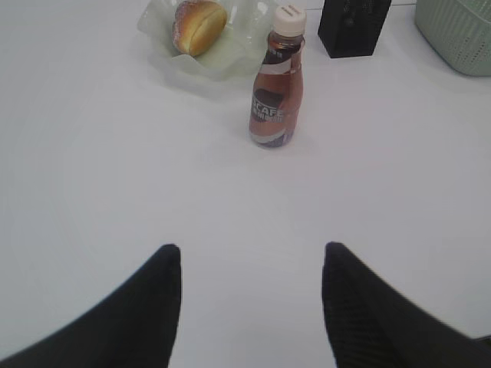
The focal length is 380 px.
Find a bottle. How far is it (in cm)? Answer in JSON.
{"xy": [278, 84], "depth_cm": 37.8}
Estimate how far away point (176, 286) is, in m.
0.111
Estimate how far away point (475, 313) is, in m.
0.341
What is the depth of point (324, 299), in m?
0.117
